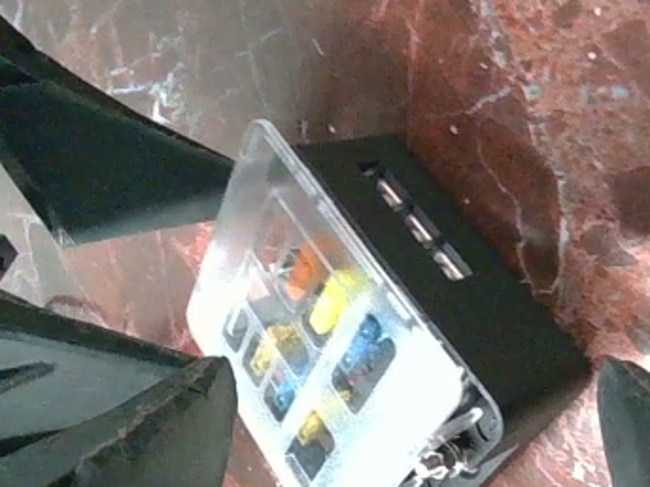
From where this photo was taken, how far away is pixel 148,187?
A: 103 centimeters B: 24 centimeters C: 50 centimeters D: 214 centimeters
B

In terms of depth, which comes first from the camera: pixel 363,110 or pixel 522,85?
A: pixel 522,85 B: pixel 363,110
A

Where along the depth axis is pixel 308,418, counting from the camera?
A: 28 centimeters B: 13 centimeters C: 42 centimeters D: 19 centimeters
D

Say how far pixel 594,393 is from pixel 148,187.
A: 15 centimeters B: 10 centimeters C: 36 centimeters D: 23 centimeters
A

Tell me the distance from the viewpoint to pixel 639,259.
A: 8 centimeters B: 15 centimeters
B

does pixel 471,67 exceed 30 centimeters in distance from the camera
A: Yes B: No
B

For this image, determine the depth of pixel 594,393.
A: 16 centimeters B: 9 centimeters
A

